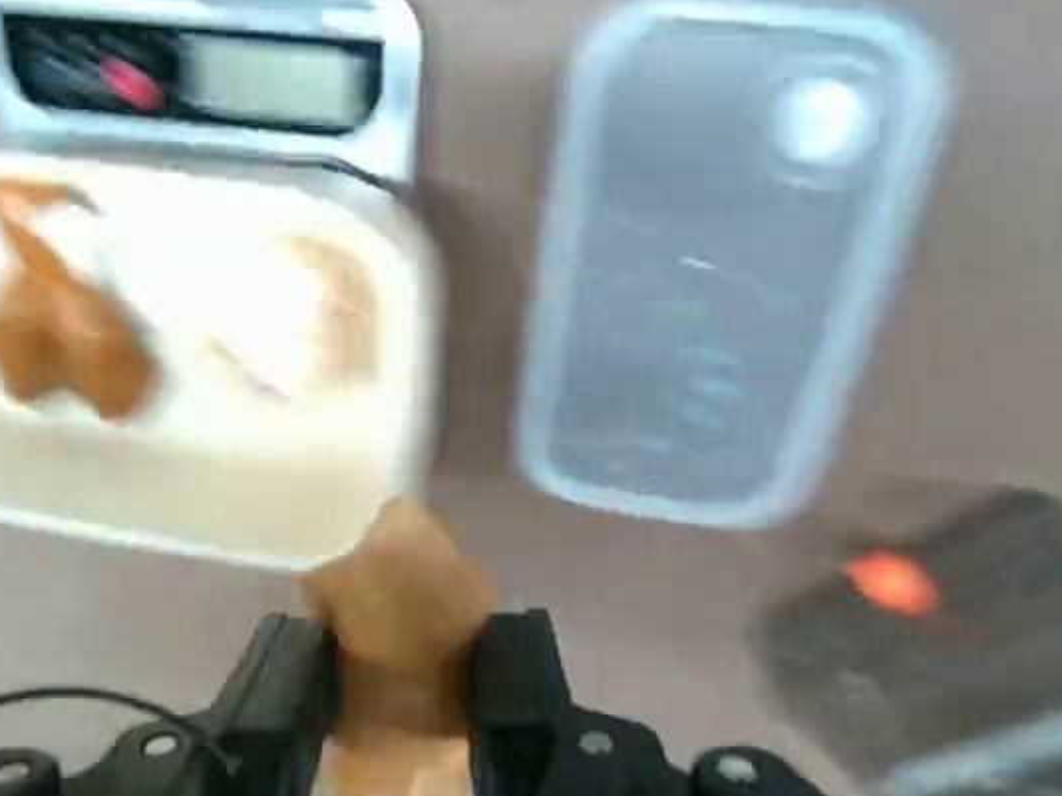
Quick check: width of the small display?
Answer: 2.5 centimetres
